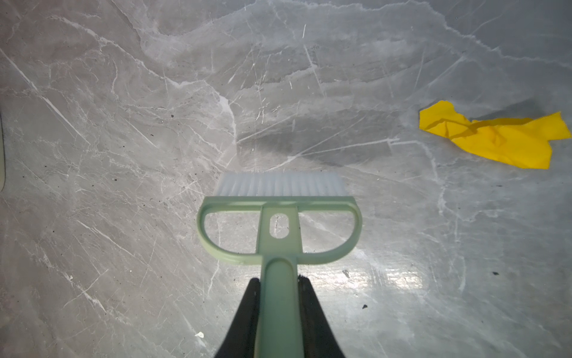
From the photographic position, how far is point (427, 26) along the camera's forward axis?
6.39 inches

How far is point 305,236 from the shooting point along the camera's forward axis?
201mm

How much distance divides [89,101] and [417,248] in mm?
439

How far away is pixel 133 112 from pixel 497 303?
1.362 feet

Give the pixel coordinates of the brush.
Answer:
[280, 217]

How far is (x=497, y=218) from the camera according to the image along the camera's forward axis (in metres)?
0.154

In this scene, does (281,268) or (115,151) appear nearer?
(281,268)

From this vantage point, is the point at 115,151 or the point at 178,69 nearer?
the point at 178,69

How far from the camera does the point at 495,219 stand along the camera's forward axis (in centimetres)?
15.5

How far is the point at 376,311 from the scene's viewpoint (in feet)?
0.602

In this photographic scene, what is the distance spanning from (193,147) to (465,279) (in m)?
0.285

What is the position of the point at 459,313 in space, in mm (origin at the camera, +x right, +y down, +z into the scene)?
(148, 108, 164)

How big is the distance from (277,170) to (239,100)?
8.2cm

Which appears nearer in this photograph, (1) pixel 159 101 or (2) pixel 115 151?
(1) pixel 159 101

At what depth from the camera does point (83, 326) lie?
1.039ft

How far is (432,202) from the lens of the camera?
0.167m

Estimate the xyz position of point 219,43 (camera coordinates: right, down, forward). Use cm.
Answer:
(-6.6, -13.4, 22.1)

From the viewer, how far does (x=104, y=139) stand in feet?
0.928
